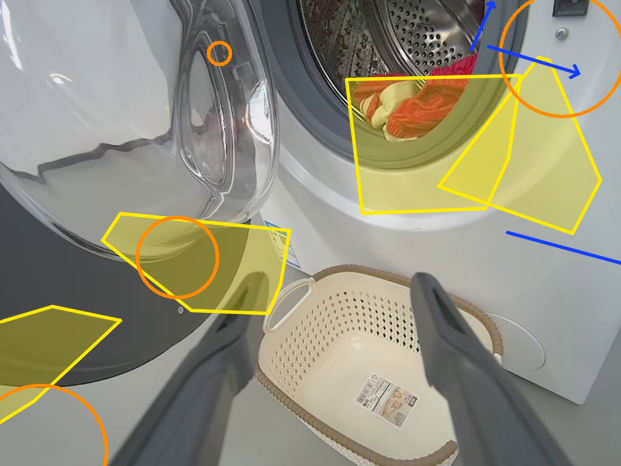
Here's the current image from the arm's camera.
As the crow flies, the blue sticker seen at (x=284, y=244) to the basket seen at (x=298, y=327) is 22.7 centimeters.
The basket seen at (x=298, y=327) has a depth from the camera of 56.2 centimeters.
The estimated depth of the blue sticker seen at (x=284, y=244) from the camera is 74.9 centimeters.
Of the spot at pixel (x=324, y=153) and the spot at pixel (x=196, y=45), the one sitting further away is the spot at pixel (x=324, y=153).
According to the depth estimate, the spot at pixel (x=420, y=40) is 71.8 centimeters from the camera.
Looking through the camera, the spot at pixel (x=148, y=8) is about 25.4 centimeters away.
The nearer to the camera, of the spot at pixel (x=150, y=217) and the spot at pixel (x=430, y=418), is the spot at pixel (x=150, y=217).
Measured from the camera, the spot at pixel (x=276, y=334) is 52.3 centimeters away.
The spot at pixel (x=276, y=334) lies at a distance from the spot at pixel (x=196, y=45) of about 37.6 centimeters.
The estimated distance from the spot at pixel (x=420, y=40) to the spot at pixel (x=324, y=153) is 38.1 centimeters.
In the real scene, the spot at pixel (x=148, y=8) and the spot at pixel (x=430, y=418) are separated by 54.9 centimeters, point to point.
